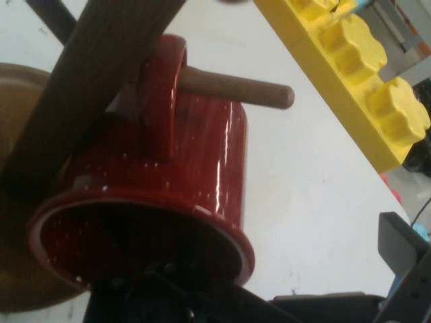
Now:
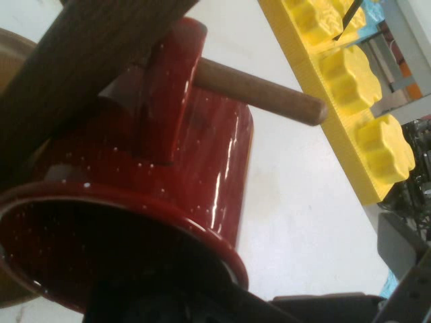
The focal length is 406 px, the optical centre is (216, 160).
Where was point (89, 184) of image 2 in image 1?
[106, 187]
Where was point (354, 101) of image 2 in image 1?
[360, 70]
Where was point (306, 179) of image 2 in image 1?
[317, 154]
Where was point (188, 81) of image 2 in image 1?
[173, 90]
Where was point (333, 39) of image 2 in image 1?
[331, 11]
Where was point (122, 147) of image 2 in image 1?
[130, 153]
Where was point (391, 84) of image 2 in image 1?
[402, 44]
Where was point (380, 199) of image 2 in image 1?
[400, 163]
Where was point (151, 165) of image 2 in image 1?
[156, 164]
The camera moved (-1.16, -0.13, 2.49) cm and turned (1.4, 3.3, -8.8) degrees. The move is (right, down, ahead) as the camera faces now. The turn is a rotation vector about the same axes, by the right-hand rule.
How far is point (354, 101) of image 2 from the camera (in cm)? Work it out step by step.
Same point in image 1: (360, 70)
Lens distortion: small
Without the rotation = (360, 70) rotated by (-1.4, -3.3, 8.8) degrees = (345, 103)
Shift in x = 345 - 354 = -9 px, too small to triangulate
Depth by eye ≈ 76.1 cm
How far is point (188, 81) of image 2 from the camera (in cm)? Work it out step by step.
Same point in image 1: (173, 90)
Lens distortion: small
Without the rotation = (173, 90) rotated by (-1.4, -3.3, 8.8) degrees = (160, 92)
Shift in x = 160 - 188 = -28 px
Pixels from centre = 160 - 216 = -56 px
Depth = (focal length × move right - pixels from centre × move ahead) / shift = (406 × (-1.16) - (-56) × 2.49) / (-28) = (-470.96 - (-139.44)) / (-28) = -331.52 / (-28) = 11.8 cm
